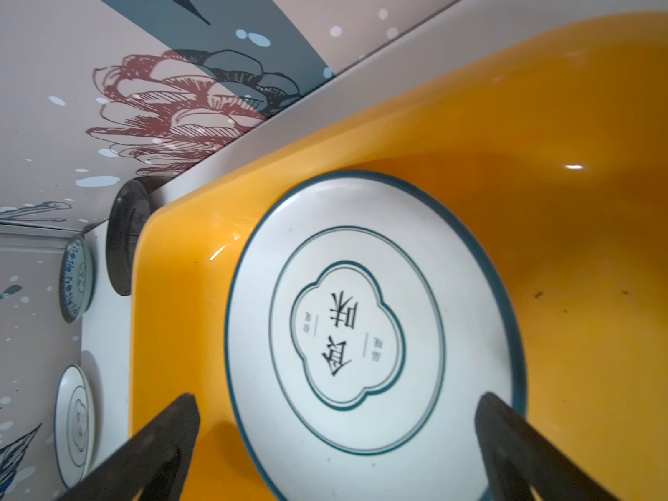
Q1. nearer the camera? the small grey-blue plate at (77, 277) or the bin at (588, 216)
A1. the bin

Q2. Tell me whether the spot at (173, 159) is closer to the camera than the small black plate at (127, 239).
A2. yes

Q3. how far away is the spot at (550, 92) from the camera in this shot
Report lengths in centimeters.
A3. 9.7 cm

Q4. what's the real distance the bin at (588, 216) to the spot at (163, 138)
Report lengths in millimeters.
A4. 378 mm

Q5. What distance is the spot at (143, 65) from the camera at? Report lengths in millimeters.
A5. 229 mm

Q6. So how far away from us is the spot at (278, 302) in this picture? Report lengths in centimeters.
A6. 19.8 cm

